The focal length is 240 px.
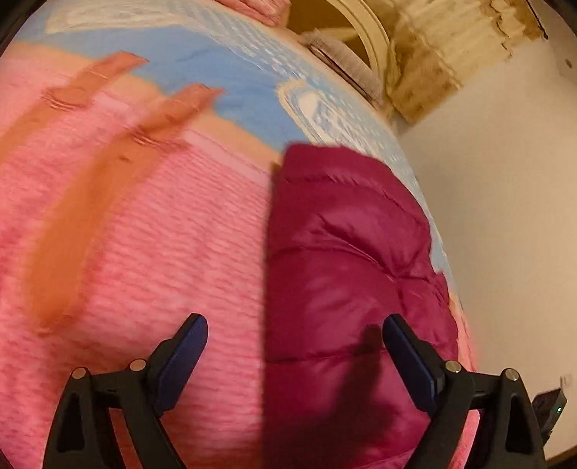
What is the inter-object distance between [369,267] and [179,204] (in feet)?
0.424

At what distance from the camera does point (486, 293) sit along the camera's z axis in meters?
1.001

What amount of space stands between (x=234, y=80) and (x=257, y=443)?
36.5 cm

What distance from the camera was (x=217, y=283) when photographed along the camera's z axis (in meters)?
0.128

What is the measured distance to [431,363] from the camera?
0.219ft

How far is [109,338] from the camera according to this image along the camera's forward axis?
7.6cm

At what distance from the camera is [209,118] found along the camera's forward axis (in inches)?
7.57

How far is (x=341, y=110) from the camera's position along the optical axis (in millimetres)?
540

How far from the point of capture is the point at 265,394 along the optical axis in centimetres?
10.9

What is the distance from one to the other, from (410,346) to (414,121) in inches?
77.90

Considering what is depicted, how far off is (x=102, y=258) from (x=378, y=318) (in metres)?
0.156

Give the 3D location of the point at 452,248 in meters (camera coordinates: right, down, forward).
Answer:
(1.142, 0.078, 1.357)

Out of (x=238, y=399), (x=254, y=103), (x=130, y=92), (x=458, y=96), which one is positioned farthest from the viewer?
(x=458, y=96)

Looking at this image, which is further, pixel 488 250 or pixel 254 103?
pixel 488 250

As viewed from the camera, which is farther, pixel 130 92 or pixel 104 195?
pixel 130 92

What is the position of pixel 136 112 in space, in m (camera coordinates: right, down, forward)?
(-0.121, -0.100, 0.142)

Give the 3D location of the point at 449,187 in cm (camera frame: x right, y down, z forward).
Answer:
(130.0, -40.0, 156.7)

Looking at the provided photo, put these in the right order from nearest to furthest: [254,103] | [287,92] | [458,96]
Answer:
[254,103]
[287,92]
[458,96]

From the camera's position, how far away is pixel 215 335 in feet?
0.368

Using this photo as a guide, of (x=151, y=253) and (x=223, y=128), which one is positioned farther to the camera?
(x=223, y=128)

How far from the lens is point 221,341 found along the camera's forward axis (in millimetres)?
112

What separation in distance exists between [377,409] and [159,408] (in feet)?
0.347

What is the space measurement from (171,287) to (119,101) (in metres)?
0.161
